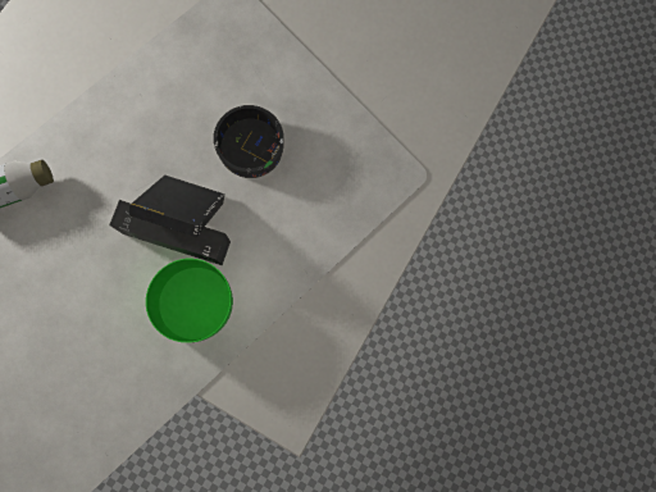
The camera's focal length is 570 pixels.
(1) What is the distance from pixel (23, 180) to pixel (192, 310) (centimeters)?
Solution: ~24.9 centimetres
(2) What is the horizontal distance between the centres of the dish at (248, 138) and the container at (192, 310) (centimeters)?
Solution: ~20.9 centimetres
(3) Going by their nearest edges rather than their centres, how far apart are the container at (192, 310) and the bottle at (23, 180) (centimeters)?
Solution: ~17.8 centimetres
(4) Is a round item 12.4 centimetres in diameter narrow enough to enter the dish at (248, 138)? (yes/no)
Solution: No
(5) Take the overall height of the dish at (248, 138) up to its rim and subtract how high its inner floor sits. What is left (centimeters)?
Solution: ~2.9 centimetres
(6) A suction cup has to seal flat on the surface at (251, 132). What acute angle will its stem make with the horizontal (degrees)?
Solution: ~90 deg
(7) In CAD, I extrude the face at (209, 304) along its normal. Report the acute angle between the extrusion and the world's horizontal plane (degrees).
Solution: ~90 deg
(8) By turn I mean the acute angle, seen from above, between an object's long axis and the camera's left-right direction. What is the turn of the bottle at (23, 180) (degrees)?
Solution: ~21 deg
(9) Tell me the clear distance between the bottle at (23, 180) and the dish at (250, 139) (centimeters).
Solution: ~20.0 centimetres
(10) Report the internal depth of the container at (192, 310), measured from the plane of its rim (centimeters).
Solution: ~4.7 centimetres
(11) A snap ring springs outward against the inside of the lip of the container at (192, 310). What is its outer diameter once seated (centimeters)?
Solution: ~9.3 centimetres
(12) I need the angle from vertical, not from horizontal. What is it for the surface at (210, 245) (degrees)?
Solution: ~90 deg
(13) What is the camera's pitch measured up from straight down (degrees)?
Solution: ~11 deg
